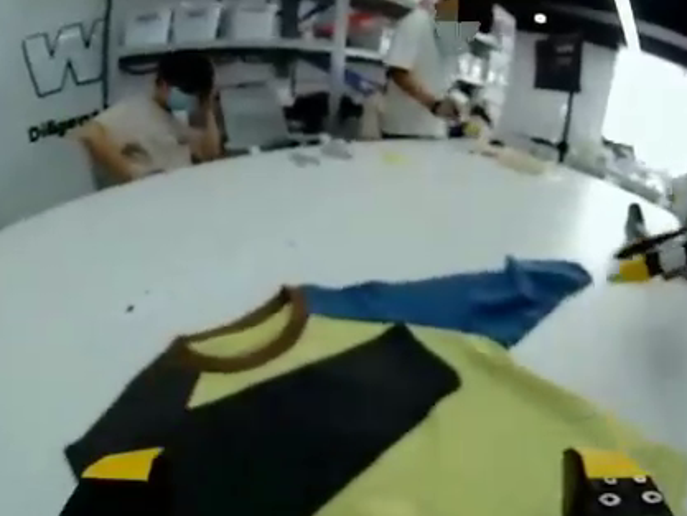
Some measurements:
So how much further back is the spot at column 259, row 61 than the black chest panel located at column 274, row 447, then, in metres? Use a full sentence.
The depth of the spot at column 259, row 61 exceeds that of the black chest panel located at column 274, row 447 by 2.17 m.
So how much further back is the spot at column 424, row 142 than the brown collar located at column 241, row 337, then, in metres? Use a full sentence.
The depth of the spot at column 424, row 142 exceeds that of the brown collar located at column 241, row 337 by 1.10 m.
So how much further back is the white table located at column 76, row 317 than the spot at column 195, row 449, then, in metres? Use a full sentence.
The depth of the white table located at column 76, row 317 exceeds that of the spot at column 195, row 449 by 0.12 m.
So how much further back is the spot at column 603, row 116 than the spot at column 351, row 53, then, in metres? Use a full sentence.
The depth of the spot at column 603, row 116 exceeds that of the spot at column 351, row 53 by 1.22 m.
So how much further back is the spot at column 355, row 112 than the spot at column 526, row 159, then, in metres? Use a full sentence.
The depth of the spot at column 355, row 112 exceeds that of the spot at column 526, row 159 by 1.15 m.
Straight-line distance, the white table located at column 76, row 317 to the black chest panel located at column 274, row 447, in metres? Use a full sentence.
Measured point to point, the white table located at column 76, row 317 and the black chest panel located at column 274, row 447 are 0.29 m apart.
